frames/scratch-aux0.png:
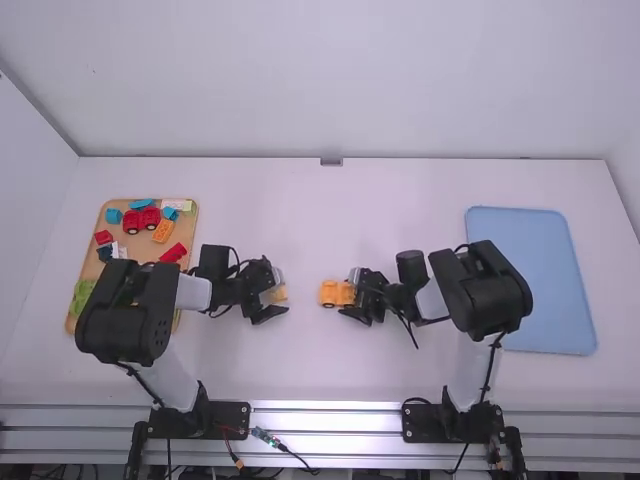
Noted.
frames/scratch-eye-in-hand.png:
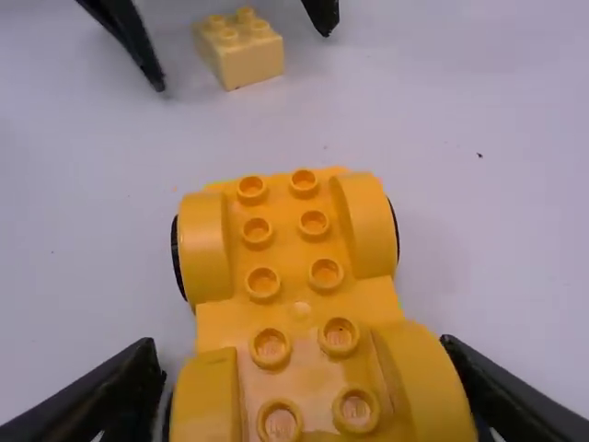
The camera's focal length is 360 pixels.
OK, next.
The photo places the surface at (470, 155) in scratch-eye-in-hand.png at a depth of 15 centimeters.
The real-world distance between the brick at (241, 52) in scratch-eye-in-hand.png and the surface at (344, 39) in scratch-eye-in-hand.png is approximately 7 centimeters.
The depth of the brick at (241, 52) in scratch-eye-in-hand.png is 17 centimeters.
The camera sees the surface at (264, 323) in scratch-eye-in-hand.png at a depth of 8 centimeters.
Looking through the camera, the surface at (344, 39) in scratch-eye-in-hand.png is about 21 centimeters away.
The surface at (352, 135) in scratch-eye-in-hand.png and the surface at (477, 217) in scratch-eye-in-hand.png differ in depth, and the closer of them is the surface at (477, 217) in scratch-eye-in-hand.png.
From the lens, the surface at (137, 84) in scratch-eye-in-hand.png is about 18 centimeters away.
